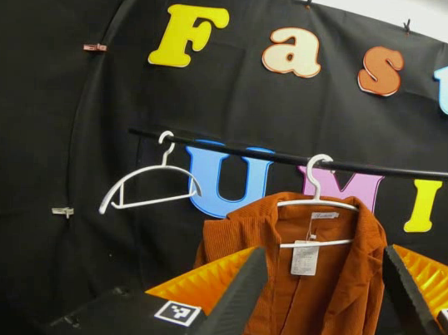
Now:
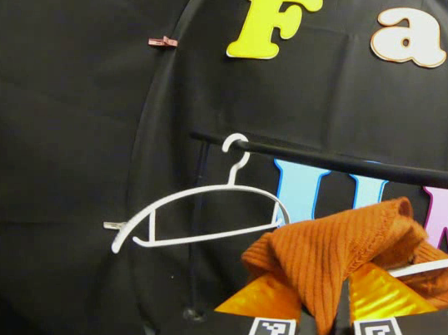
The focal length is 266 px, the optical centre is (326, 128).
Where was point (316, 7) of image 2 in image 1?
[223, 24]
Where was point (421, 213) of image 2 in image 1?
[297, 187]
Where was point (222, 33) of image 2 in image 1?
[145, 42]
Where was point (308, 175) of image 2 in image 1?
[212, 159]
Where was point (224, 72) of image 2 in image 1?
[145, 76]
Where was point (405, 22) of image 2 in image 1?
[292, 39]
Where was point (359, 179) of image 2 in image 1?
[250, 161]
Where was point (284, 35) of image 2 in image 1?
[195, 47]
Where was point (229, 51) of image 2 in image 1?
[150, 59]
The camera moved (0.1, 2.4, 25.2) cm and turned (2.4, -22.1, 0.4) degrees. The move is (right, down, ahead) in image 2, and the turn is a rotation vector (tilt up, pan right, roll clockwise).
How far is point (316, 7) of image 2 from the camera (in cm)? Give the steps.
Same point in image 1: (223, 24)
Lens distortion: too large to triangulate
Depth by eye ≈ 82.1 cm
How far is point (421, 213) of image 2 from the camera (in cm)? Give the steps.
Same point in image 1: (297, 187)
Lens distortion: too large to triangulate
Depth by eye ≈ 64.9 cm
